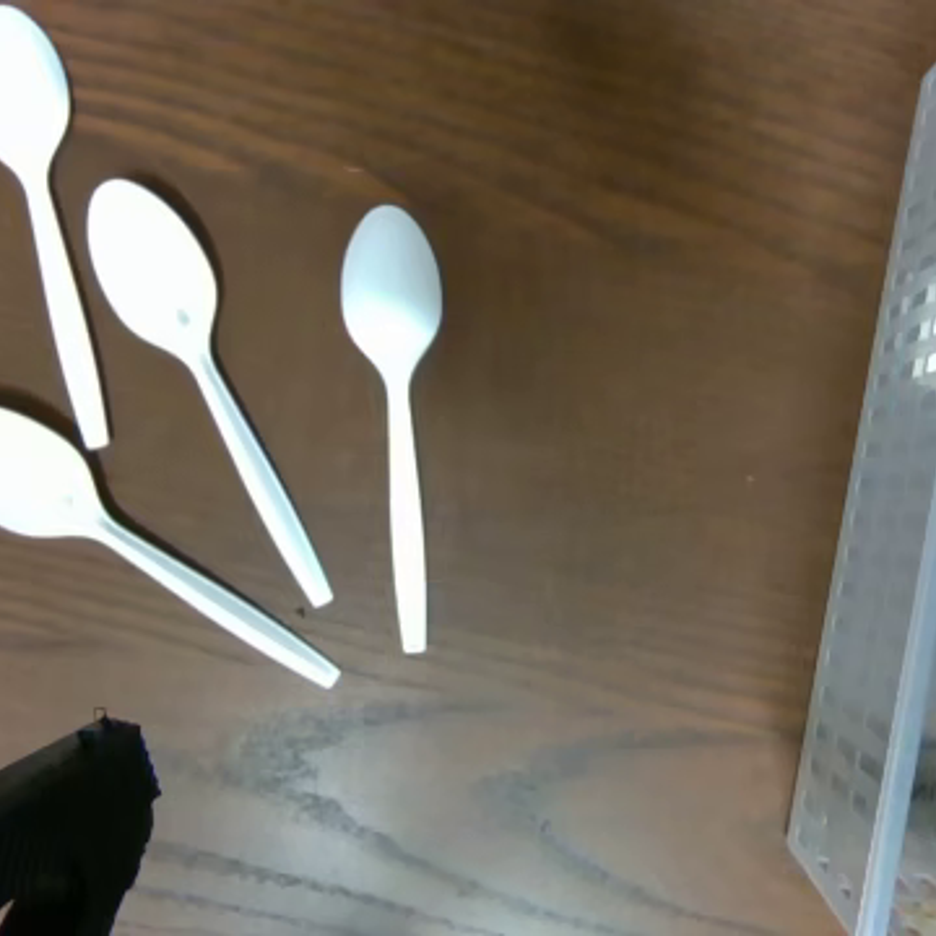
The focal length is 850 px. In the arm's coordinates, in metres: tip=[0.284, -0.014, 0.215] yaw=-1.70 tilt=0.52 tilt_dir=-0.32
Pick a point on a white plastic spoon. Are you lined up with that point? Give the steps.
White plastic spoon: pixel (152, 263)
Where the gripper would land: (468, 591)
Gap right in the picture ≈ -0.117 m
Gap up in the picture ≈ 0.119 m
Picture right, in the arm's axes = (cos(yaw), sin(yaw)) = (cos(-1.70), sin(-1.70)) = (-0.129, -0.992)
Picture up, in the arm's axes = (-sin(yaw), cos(yaw)) = (0.992, -0.129)
Move = gap right · picture right + gap up · picture up = -0.117 · (-0.129, -0.992) + 0.119 · (0.992, -0.129) = (0.133, 0.101) m
Target = tip + move = (0.284, -0.014) + (0.133, 0.101) = (0.417, 0.087) m
Distance to move = √(0.133² + 0.101²) = 0.167 m
Lined up (within 0.02 m)? 0.167 ≥ 0.02, so no
